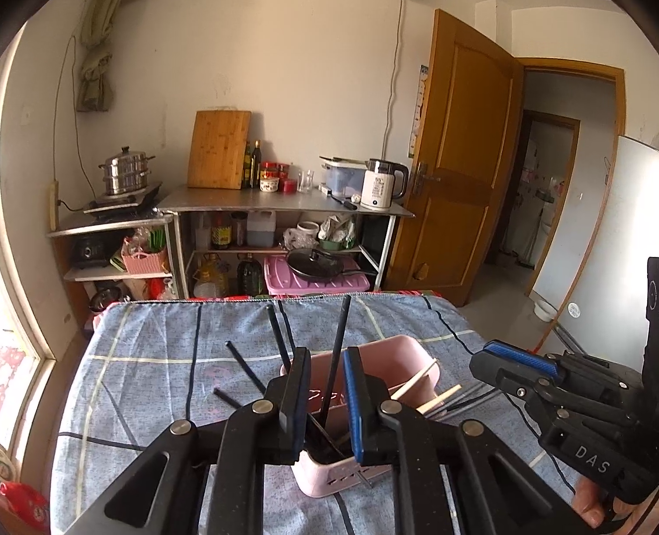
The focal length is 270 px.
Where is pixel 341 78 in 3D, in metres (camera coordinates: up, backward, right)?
(1.097, -1.274, 0.069)

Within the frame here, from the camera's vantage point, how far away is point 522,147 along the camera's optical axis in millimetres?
2315

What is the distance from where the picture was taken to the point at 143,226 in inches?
39.39

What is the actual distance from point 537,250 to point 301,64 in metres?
3.723

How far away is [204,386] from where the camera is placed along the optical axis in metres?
0.324

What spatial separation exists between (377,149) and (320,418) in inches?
63.68

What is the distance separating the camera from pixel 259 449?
0.208 ft

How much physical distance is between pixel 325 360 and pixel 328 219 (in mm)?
1280

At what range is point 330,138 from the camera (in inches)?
56.54

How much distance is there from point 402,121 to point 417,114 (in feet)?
0.384

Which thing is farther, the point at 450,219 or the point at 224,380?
the point at 450,219

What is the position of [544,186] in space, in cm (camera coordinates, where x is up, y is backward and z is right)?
(117.9, -271.0, 295.6)

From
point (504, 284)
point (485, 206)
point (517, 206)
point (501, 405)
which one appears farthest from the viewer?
point (517, 206)

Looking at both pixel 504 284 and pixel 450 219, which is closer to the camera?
pixel 450 219

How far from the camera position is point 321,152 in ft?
4.790

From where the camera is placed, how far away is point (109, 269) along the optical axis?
0.993 m

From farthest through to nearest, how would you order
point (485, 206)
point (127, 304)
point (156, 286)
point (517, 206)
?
point (517, 206), point (485, 206), point (156, 286), point (127, 304)

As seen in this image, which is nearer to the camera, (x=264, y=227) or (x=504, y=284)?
(x=264, y=227)

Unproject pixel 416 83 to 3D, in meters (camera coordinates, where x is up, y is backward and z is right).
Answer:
(1.195, -1.371, 0.550)

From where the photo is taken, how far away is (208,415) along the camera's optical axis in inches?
11.08

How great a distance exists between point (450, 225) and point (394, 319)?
122.2cm

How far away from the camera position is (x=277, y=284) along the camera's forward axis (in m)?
1.314

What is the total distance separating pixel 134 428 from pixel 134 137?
1.534 metres
